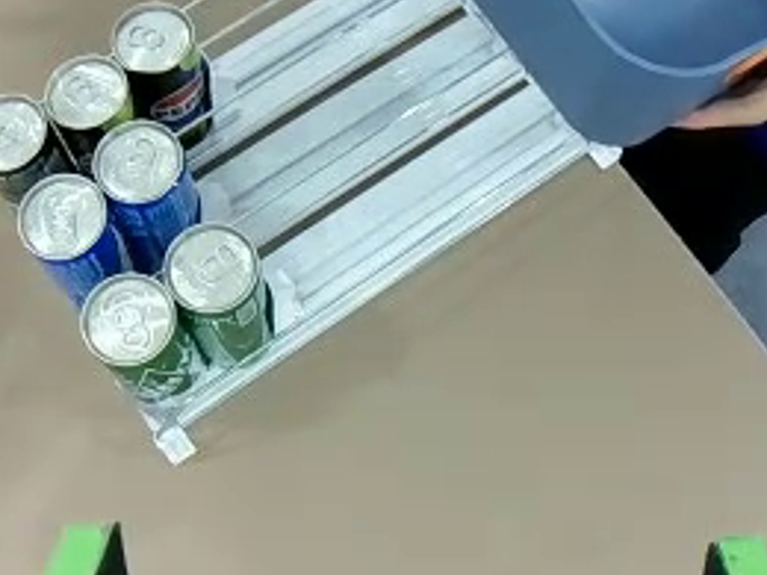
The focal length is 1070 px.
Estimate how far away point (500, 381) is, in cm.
69.6
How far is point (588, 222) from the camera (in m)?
0.737
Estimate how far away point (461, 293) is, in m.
0.715
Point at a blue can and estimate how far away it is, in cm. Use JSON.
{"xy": [140, 163], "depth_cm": 58.6}
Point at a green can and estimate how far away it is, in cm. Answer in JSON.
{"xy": [210, 266], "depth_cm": 56.9}
